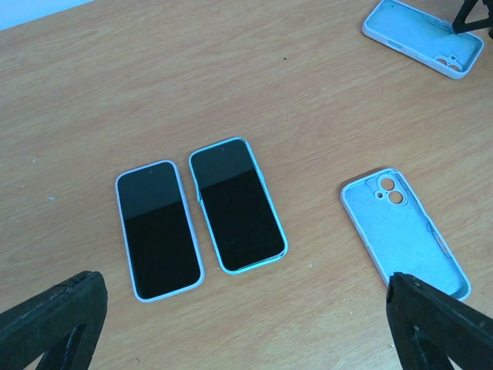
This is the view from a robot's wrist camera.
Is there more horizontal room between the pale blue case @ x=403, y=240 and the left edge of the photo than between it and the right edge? Yes.
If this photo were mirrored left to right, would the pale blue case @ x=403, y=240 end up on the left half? Yes.
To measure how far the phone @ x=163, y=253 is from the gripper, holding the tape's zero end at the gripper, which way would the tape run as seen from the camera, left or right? Left.
